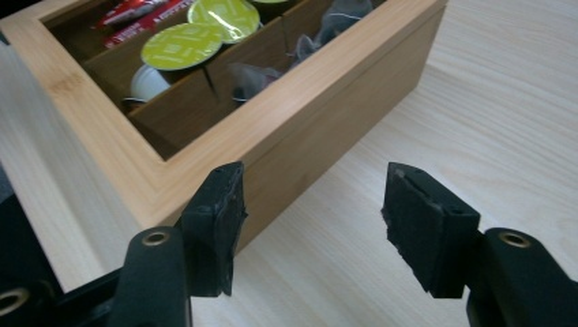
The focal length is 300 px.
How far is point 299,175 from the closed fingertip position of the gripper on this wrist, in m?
0.082

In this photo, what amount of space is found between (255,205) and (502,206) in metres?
0.167

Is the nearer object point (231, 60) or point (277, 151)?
point (277, 151)

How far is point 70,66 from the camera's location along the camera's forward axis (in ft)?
0.590

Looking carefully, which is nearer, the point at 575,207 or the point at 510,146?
the point at 575,207

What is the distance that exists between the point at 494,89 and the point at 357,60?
0.169 m

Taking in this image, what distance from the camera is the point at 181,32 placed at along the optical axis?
7.92 inches

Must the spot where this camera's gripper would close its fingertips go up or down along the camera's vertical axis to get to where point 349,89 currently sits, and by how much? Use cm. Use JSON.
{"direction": "up", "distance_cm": 4.9}

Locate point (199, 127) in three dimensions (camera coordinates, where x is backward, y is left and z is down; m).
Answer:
(-0.212, 0.064, -0.026)

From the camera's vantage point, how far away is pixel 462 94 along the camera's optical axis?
255mm

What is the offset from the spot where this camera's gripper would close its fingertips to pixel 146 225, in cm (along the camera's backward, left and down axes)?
(-0.7, 6.6, 1.9)

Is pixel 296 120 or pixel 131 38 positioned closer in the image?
pixel 296 120

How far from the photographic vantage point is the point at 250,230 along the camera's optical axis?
191mm

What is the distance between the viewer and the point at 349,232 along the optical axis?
7.87 inches

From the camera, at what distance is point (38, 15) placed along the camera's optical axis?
0.710 feet

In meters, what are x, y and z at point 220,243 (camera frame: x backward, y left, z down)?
(-0.072, 0.017, 0.020)

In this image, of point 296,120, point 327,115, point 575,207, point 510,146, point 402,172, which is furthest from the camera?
point 510,146

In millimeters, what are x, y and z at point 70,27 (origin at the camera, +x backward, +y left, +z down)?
(-231, 171, -106)

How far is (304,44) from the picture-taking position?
8.75 inches

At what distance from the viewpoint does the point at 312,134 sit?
17.3 cm

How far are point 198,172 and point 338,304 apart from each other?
0.381 feet

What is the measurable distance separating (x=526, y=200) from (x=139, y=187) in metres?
0.239

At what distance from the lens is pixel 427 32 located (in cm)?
20.5

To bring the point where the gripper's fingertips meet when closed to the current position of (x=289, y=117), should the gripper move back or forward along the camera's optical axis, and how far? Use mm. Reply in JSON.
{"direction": "forward", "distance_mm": 32}

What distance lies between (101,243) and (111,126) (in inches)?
4.22

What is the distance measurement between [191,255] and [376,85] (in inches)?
6.69

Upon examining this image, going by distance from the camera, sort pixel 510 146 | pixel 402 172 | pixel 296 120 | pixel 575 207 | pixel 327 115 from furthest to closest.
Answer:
pixel 510 146
pixel 575 207
pixel 327 115
pixel 296 120
pixel 402 172
